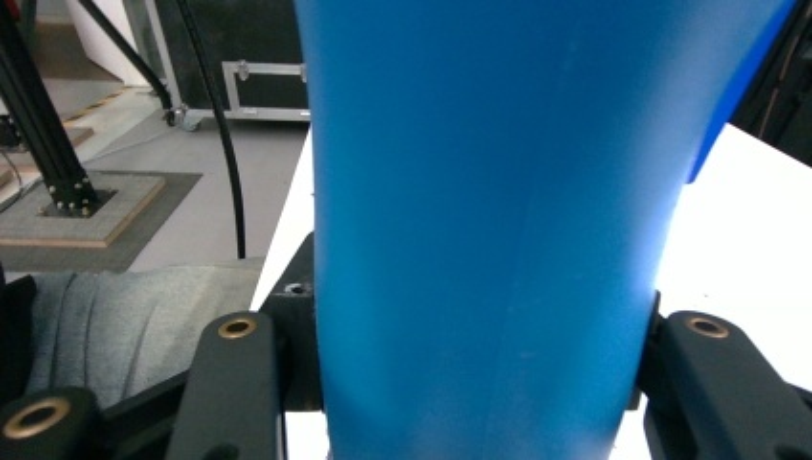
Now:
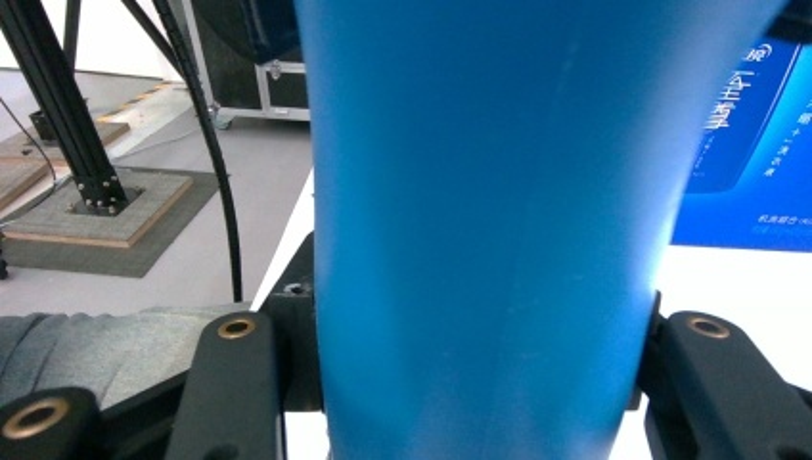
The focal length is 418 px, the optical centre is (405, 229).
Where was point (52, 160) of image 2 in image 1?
[17, 165]
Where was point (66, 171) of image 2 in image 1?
[31, 176]
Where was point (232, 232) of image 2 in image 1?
[236, 200]
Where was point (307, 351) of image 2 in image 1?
on the gripper
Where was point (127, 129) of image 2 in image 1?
[91, 133]
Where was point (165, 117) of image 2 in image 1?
[131, 121]
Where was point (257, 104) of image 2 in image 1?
[226, 105]
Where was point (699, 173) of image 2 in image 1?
hidden
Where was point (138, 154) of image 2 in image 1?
[106, 157]
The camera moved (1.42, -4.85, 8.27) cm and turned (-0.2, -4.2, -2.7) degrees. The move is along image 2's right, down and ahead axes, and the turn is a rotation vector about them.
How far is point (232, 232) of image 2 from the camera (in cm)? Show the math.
Match in image 1: (236, 200)
Lens distortion: small
Corrected for the turn = (236, 200) rotated by (0.2, 4.2, 2.7) degrees = (272, 192)
Shift in x = 272 - 232 = 40 px
Pixels from centre = 272 - 405 = -133 px
Depth = (focal length * move right - pixels from centre * move ahead) / shift = (418 * 1.42 - (-133) * 8.27) / 40 = (593.56 - (-1099.91)) / 40 = 1693.47 / 40 = 42.3 cm
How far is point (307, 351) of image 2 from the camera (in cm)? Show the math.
Match in image 1: it moves with the camera, so can't triangulate
Estimated depth: about 8.0 cm
